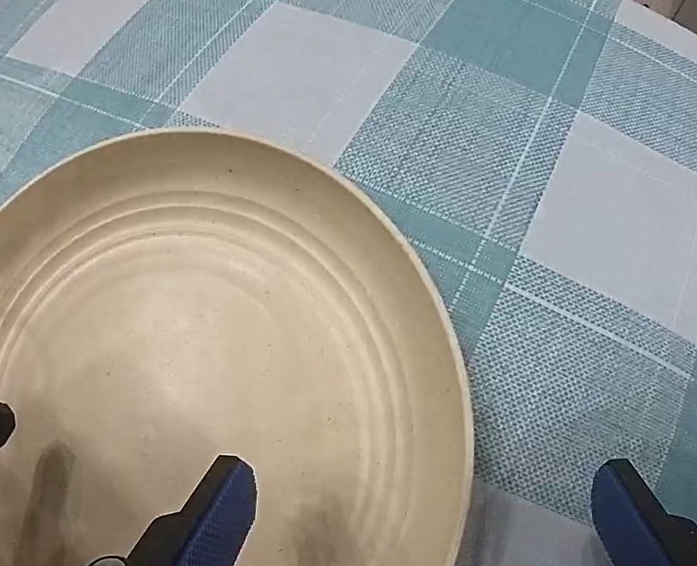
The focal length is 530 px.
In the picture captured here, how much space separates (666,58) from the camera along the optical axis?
0.667 ft

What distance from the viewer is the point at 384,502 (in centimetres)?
13.8

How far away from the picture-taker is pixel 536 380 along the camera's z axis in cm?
15.6

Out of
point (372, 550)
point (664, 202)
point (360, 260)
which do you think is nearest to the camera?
point (372, 550)

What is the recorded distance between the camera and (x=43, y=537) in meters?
0.144

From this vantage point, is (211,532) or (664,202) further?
(664,202)

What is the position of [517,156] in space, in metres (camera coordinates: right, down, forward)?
(0.062, -0.049, 0.185)

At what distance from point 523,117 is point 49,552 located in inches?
9.43

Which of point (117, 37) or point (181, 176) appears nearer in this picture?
point (181, 176)

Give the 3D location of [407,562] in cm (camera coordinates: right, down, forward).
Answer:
(1.4, 7.4, 12.5)

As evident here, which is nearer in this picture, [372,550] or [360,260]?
[372,550]

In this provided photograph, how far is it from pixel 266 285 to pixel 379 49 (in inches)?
4.55

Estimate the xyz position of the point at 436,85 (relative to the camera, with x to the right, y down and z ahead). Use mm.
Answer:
(33, -80, 199)

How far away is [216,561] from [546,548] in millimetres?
104

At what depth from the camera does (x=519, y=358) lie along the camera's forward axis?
0.159m

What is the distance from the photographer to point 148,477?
0.152m

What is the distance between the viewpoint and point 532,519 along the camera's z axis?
0.463 ft

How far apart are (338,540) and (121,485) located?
2.91 inches

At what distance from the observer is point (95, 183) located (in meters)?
0.171

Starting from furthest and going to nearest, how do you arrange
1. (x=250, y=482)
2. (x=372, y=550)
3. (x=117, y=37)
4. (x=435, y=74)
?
(x=117, y=37), (x=435, y=74), (x=372, y=550), (x=250, y=482)

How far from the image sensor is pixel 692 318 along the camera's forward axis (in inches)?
6.29

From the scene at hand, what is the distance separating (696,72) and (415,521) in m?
0.240

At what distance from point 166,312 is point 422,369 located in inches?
3.47
